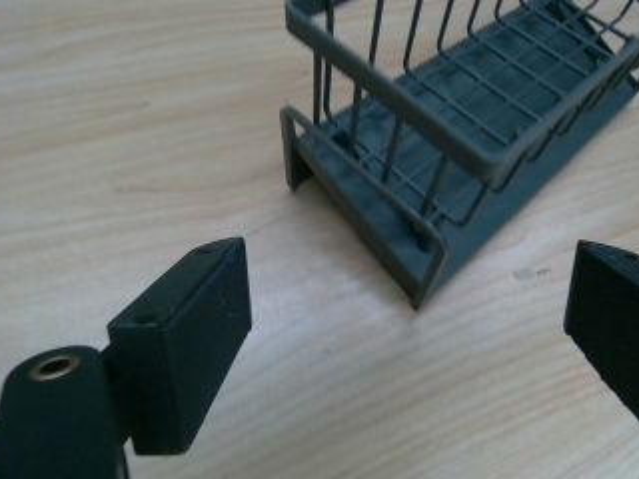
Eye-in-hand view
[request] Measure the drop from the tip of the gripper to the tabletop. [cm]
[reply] I'd estimate 8.9 cm.
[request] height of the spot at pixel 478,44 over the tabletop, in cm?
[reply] Its height is 3.7 cm.
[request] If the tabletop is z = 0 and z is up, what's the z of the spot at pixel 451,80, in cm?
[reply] It's 3.6 cm up.
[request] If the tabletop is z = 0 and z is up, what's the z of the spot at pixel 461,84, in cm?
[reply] It's 3.6 cm up.
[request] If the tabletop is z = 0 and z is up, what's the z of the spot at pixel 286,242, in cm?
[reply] Its height is 0.0 cm.
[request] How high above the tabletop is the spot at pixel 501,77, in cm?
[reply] Its height is 3.7 cm.
